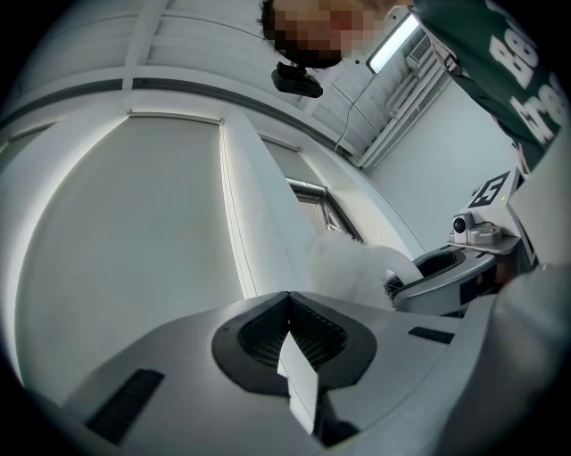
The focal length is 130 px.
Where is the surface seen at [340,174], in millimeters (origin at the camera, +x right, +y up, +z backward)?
(444, 451, -1024)

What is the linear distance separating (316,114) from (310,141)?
496mm

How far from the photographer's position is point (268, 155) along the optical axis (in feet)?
1.395

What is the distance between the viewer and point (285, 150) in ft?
4.068

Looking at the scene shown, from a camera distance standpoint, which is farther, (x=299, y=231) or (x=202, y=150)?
(x=202, y=150)

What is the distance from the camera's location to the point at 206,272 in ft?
0.970

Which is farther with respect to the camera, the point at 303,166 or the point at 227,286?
the point at 303,166

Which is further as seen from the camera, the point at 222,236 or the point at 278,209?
the point at 222,236

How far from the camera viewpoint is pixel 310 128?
4.716 feet

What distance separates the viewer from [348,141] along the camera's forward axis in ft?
5.880

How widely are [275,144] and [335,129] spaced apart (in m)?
1.048

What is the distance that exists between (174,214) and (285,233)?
1.165 feet

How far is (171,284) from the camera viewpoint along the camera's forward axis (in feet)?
0.775

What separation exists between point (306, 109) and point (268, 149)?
666 mm

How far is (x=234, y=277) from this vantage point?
324 millimetres

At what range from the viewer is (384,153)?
5.968 ft

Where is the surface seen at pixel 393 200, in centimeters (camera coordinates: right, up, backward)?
(169.8, 44.4, -180.3)

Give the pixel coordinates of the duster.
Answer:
(349, 266)
